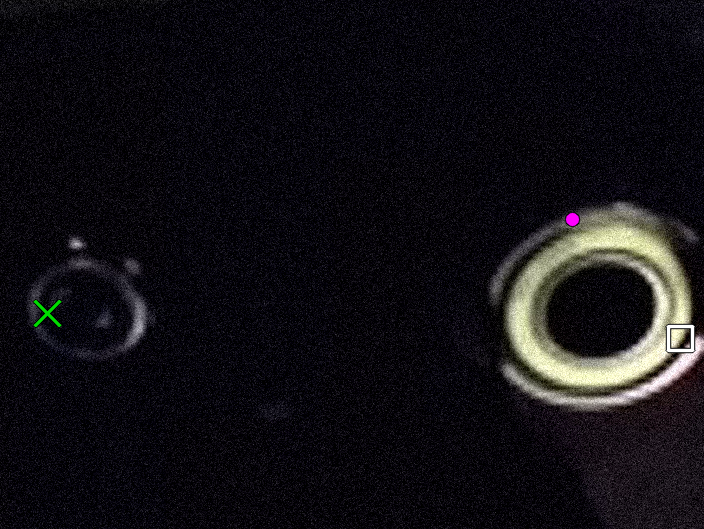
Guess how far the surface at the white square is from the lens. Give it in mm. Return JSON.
{"result_mm": 176}

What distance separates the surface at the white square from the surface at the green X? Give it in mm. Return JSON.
{"result_mm": 92}

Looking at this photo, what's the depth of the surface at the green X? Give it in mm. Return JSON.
{"result_mm": 181}

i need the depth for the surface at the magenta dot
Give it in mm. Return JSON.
{"result_mm": 174}

